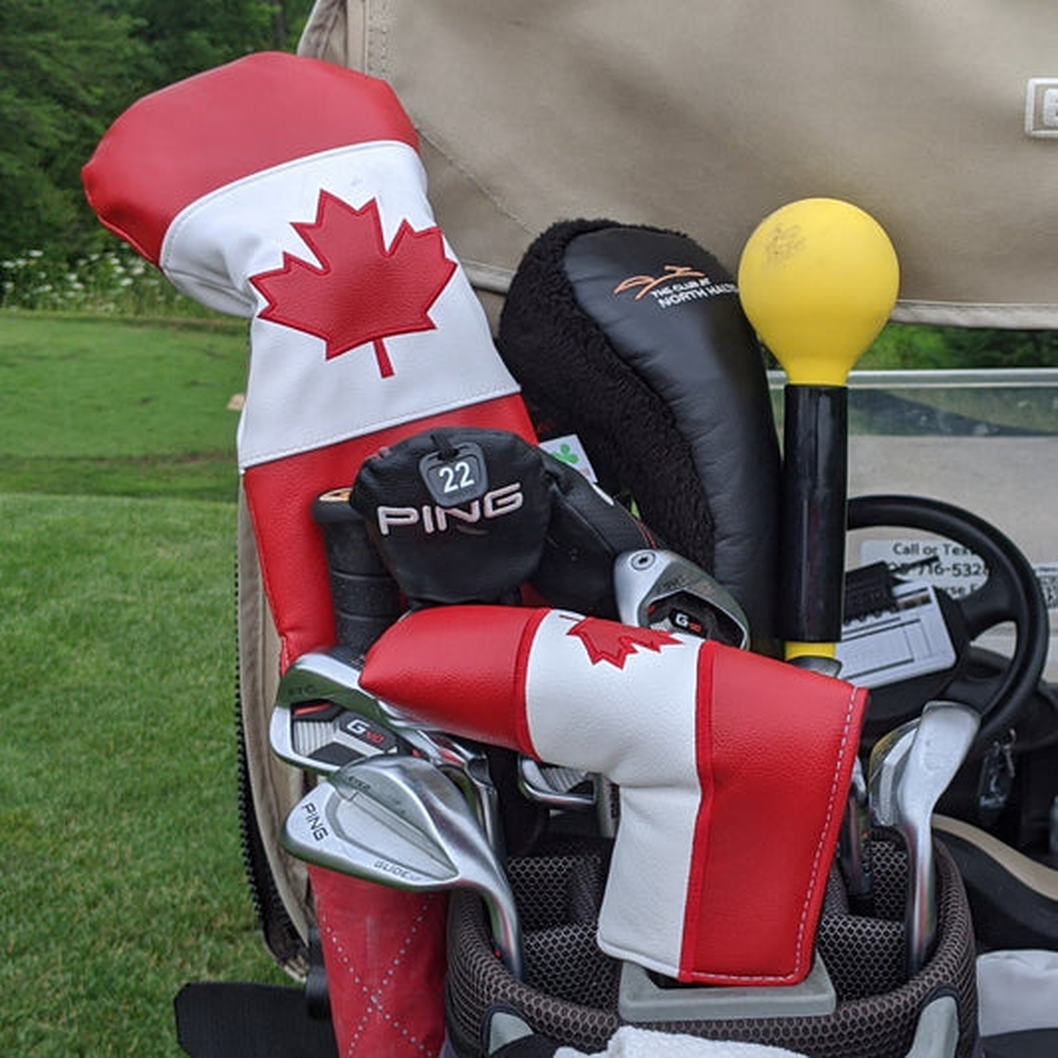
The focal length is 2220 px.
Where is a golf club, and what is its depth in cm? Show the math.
Pixel: (920, 806)
Endpoints: (908, 975), (943, 701)
Apparent size = √((943 - 908)² + (975 - 701)²) = 276 px
Physical size ≈ 13.4 cm
Distance from the camera = focal length × physical size / apparent size = 2220 × 13.4 / 276 = 107.8 cm
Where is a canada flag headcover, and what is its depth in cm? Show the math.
Pixel: (304, 280)
Endpoints: (239, 60), (328, 638)
Apparent size = √((328 - 239)² + (638 - 60)²) = 585 px
Physical size ≈ 31.3 cm
Distance from the camera = focal length × physical size / apparent size = 2220 × 31.3 / 585 = 118.8 cm
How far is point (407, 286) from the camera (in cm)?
119.6
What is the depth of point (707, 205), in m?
1.334
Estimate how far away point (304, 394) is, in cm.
118.1
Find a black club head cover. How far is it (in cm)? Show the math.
Pixel: (658, 392)
Endpoints: (558, 225), (777, 646)
Apparent size = √((777 - 558)² + (646 - 225)²) = 475 px
Physical size ≈ 26.0 cm
Distance from the camera = focal length × physical size / apparent size = 2220 × 26.0 / 475 = 121.5 cm
